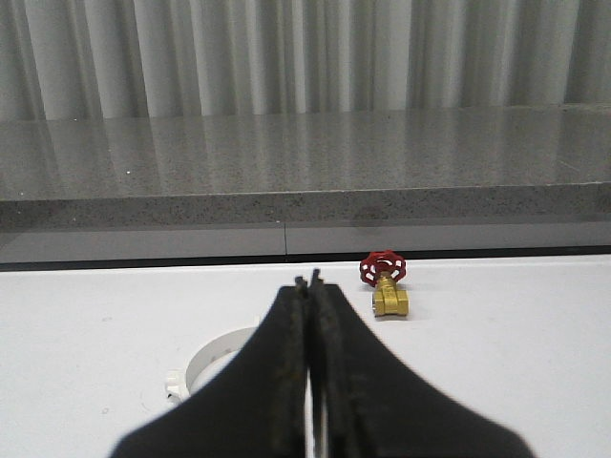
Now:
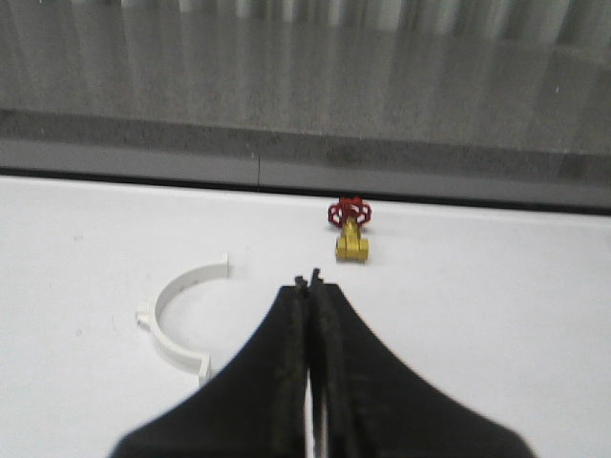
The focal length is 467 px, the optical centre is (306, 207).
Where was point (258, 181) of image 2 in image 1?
[286, 252]
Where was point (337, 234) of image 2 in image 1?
[373, 291]
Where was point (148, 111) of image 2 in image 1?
[174, 189]
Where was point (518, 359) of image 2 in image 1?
[596, 400]
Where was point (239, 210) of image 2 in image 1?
[268, 278]
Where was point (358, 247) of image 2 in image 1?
[396, 300]
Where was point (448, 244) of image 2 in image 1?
[493, 291]
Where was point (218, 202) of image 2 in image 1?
[246, 273]
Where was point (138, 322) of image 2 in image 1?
[169, 394]
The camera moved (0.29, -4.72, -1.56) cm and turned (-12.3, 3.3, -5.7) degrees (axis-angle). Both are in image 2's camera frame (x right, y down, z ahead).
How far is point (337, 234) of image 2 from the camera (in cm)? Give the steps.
In image 1: (373, 291)
Lens distortion: small
With the camera's turn undone = (373, 291) rotated by (12.3, -3.3, 5.7) degrees = (341, 195)
Disparity in y = 195 - 234 = -39 px
Pixels from centre = 195 - 207 = -12 px
Depth = (focal length * move down - pixels from centre * move ahead) / disparity = (467 * (-4.72) - (-12) * (-1.56)) / (-39) = (-2204.24 - 18.72) / (-39) = -2222.96 / (-39) = 57.0 cm
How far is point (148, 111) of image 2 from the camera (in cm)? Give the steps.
In image 1: (174, 189)
Lens distortion: small
With the camera's turn undone = (174, 189) rotated by (12.3, -3.3, 5.7) degrees = (147, 70)
Disparity in y = 70 - 111 = -41 px
Pixels from centre = 70 - 207 = -137 px
Depth = (focal length * move down - pixels from centre * move ahead) / disparity = (467 * (-4.72) - (-137) * (-1.56)) / (-41) = (-2204.24 - 213.72) / (-41) = -2417.96 / (-41) = 59.0 cm
